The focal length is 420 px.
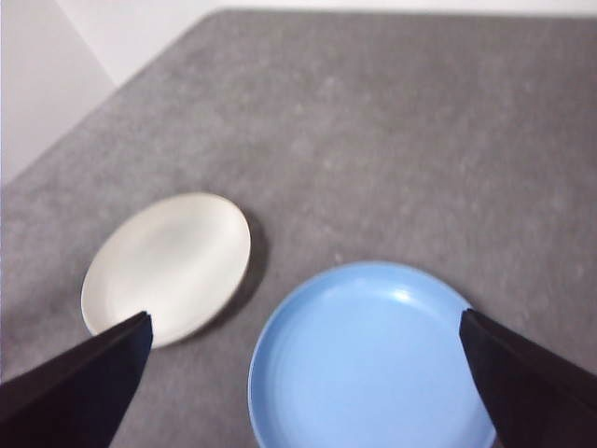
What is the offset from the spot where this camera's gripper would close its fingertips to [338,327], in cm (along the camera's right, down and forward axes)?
(2.8, 6.6, 26.0)

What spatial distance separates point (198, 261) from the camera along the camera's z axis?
1.591ft

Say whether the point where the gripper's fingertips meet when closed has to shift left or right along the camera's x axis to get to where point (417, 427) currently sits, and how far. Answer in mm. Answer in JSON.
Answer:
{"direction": "right", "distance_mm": 83}

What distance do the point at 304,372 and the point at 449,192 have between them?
240 mm

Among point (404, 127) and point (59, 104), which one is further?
point (59, 104)

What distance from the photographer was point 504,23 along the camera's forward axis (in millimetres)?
607

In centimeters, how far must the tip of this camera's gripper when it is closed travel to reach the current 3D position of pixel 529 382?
5.7

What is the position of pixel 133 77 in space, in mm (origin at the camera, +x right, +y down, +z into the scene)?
(-335, -284, 823)

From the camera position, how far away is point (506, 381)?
0.099 metres

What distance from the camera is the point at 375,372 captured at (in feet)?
1.158

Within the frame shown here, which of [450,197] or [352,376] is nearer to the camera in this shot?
[352,376]

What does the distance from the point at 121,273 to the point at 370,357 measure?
31.3 cm

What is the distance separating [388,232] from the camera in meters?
0.441

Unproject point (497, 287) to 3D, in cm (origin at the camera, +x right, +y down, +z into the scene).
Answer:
(16.9, 5.8, 37.4)

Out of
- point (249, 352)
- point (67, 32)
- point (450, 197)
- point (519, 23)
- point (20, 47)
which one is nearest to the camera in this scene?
point (249, 352)

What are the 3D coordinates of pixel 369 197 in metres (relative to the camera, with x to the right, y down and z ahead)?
(0.073, -0.029, 0.477)

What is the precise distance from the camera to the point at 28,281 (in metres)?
0.547

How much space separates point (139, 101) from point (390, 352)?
0.635 m

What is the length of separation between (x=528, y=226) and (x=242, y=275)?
0.283 m

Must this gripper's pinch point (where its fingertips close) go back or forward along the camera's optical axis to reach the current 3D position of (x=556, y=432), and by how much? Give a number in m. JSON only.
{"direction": "back", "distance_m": 0.041}

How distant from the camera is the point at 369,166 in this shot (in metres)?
0.506

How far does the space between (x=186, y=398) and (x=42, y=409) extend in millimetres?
342

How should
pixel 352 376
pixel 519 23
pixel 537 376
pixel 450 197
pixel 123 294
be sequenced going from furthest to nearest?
1. pixel 519 23
2. pixel 123 294
3. pixel 450 197
4. pixel 352 376
5. pixel 537 376

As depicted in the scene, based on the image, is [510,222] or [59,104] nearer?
[510,222]

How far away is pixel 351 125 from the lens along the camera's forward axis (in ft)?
1.843

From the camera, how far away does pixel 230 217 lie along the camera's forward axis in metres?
0.490

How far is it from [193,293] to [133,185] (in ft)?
0.784
